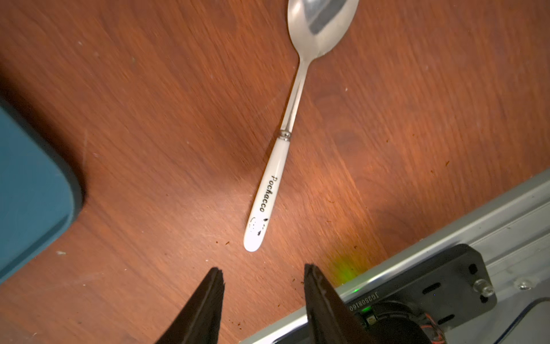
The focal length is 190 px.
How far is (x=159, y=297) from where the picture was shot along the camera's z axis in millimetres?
167

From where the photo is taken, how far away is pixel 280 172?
0.13 metres

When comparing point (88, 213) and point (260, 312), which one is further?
point (260, 312)

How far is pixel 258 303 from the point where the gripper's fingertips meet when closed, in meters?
0.10

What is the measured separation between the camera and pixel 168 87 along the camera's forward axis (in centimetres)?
12.5

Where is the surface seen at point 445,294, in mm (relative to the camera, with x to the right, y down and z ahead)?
(152, 99, 162)

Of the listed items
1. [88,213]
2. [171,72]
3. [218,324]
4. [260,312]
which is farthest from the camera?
[260,312]

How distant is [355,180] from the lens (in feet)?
0.48

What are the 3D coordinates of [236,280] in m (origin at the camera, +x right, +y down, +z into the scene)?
(-0.025, 0.090, 0.166)

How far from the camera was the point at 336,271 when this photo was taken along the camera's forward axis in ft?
0.55

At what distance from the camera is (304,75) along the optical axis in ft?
0.41

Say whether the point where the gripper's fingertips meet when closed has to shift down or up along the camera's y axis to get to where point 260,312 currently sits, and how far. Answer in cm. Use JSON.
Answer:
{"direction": "down", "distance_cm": 7.0}

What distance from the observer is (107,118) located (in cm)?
12.8

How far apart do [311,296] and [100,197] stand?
15.7cm

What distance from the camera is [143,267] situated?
0.16m

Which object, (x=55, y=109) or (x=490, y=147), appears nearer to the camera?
(x=55, y=109)

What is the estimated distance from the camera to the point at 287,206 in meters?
0.15

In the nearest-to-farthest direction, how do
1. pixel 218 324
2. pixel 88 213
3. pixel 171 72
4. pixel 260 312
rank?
1. pixel 218 324
2. pixel 171 72
3. pixel 88 213
4. pixel 260 312

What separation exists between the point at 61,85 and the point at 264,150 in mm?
135

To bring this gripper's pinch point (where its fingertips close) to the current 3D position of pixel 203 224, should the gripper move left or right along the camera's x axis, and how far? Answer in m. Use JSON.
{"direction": "left", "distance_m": 0.049}

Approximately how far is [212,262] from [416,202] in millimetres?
171

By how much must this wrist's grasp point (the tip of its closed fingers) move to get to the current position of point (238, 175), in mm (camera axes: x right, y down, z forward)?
(-21, -46, 47)

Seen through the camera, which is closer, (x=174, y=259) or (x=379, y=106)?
(x=379, y=106)

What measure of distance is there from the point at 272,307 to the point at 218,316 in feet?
0.37

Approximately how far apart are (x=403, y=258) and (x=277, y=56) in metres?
0.18

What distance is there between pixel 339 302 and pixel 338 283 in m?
0.12

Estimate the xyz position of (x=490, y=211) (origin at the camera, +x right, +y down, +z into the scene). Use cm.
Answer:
(18.1, 3.2, 15.4)
